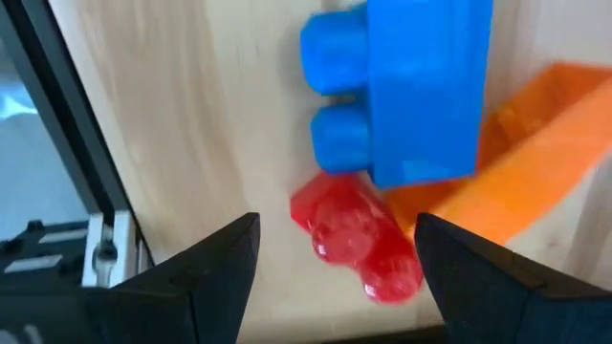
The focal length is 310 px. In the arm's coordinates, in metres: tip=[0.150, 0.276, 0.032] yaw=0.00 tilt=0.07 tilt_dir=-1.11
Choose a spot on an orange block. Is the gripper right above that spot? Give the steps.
Orange block: pixel (547, 133)
Where the gripper would land: (336, 208)
Gap right in the picture ≈ 0.080 m
Gap up in the picture ≈ 0.028 m
Picture right, in the arm's axes = (cos(yaw), sin(yaw)) = (cos(0.00), sin(0.00)) = (1.000, 0.000)
Picture up, in the arm's axes = (-sin(yaw), cos(yaw)) = (0.000, 1.000)
Move = gap right * picture right + gap up * picture up = 0.080 * (1.000, 0.000) + 0.028 * (0.000, 1.000) = (0.080, 0.028) m
Goal = tip + move = (0.150, 0.276) + (0.080, 0.028) = (0.230, 0.304) m
Distance to move = sqrt(0.080^2 + 0.028^2) = 0.085 m
Lined up (within 0.02 m)? 0.085 >= 0.02, so no
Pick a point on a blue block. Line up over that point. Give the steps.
Blue block: pixel (394, 52)
Where the gripper would land: (336, 208)
Gap right in the picture ≈ 0.016 m
Gap up in the picture ≈ 0.057 m
Picture right, in the arm's axes = (cos(yaw), sin(yaw)) = (cos(0.00), sin(0.00)) = (1.000, 0.000)
Picture up, in the arm's axes = (-sin(yaw), cos(yaw)) = (0.000, 1.000)
Move = gap right * picture right + gap up * picture up = 0.016 * (1.000, 0.000) + 0.057 * (0.000, 1.000) = (0.016, 0.057) m
Goal = tip + move = (0.150, 0.276) + (0.016, 0.057) = (0.166, 0.333) m
Distance to move = sqrt(0.016^2 + 0.057^2) = 0.059 m
Already lined up (within 0.02 m)? 0.059 >= 0.02, so no
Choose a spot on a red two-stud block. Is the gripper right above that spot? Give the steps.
Red two-stud block: pixel (360, 242)
Where the gripper would land: (336, 208)
Gap right in the picture ≈ 0.009 m
Gap up in the picture ≈ -0.012 m
Picture right, in the arm's axes = (cos(yaw), sin(yaw)) = (cos(0.00), sin(0.00)) = (1.000, 0.000)
Picture up, in the arm's axes = (-sin(yaw), cos(yaw)) = (0.000, 1.000)
Move = gap right * picture right + gap up * picture up = 0.009 * (1.000, 0.000) + (-0.012) * (0.000, 1.000) = (0.009, -0.012) m
Goal = tip + move = (0.150, 0.276) + (0.009, -0.012) = (0.159, 0.264) m
Distance to move = sqrt(0.009^2 + (-0.012)^2) = 0.015 m
Lined up (within 0.02 m)? 0.015 < 0.02, so yes
